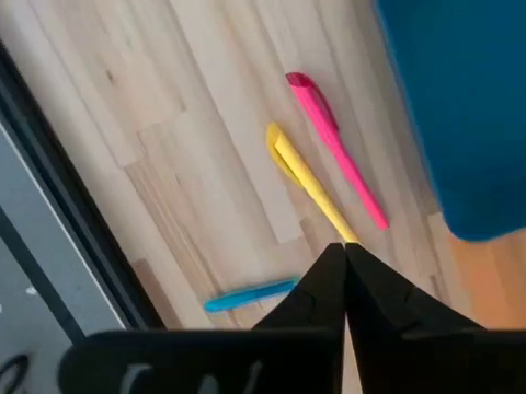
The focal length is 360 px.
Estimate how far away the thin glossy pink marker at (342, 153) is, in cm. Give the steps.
True span ≈ 13.5 cm
Edges: (296, 72), (385, 228)
Span in the image = √((385 − 296)² + (228 − 72)²) = 180 px
Distance from the camera = focal length × true span / span in the image = 360 × 13.5 / 180 = 27.0 cm
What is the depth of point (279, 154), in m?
0.270
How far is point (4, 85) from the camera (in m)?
0.257
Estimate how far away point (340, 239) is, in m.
0.289
